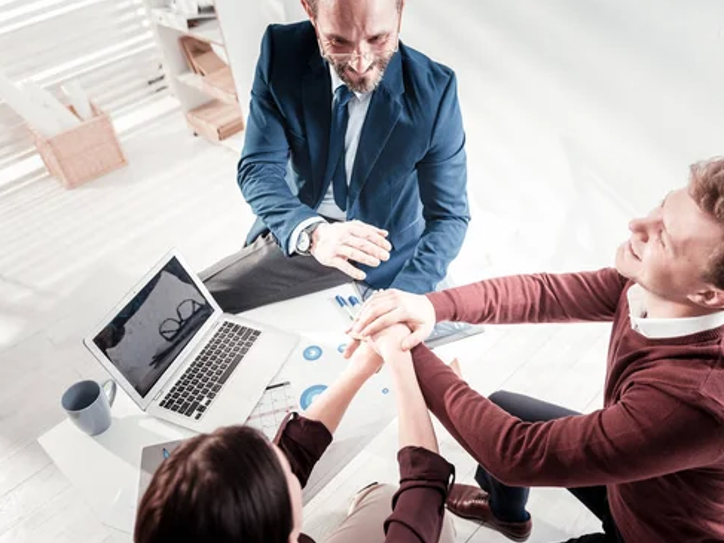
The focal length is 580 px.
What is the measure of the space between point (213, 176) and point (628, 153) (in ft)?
8.27

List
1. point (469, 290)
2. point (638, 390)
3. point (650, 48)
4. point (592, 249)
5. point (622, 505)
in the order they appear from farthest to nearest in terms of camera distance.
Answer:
point (592, 249), point (650, 48), point (469, 290), point (622, 505), point (638, 390)

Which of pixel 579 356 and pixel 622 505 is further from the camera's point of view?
pixel 579 356

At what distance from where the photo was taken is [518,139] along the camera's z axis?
7.27 ft

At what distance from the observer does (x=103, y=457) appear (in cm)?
135

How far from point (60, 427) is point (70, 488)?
84cm

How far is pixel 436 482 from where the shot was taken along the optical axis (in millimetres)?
1079

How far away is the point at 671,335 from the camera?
3.47 feet

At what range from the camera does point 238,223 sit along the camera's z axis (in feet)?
10.8

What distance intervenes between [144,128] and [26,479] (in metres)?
2.68

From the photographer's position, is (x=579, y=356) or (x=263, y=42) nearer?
(x=263, y=42)

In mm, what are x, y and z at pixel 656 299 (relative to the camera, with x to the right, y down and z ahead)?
(575, 55, 1096)

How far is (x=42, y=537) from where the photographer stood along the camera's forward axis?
198 centimetres

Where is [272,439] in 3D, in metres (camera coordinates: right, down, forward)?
(-0.20, 0.37, 1.29)

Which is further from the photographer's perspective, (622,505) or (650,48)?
(650,48)

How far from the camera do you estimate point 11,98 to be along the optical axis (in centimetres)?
335

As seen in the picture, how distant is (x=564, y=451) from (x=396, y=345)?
43 cm

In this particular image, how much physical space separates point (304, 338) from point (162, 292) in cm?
38

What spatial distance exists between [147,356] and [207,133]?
9.02 ft

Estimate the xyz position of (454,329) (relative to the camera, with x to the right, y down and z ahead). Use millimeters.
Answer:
(270, 169, 1670)

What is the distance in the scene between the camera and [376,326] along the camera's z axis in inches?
53.6

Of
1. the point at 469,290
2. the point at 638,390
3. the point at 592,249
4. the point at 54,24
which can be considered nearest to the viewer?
the point at 638,390

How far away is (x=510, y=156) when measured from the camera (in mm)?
2292
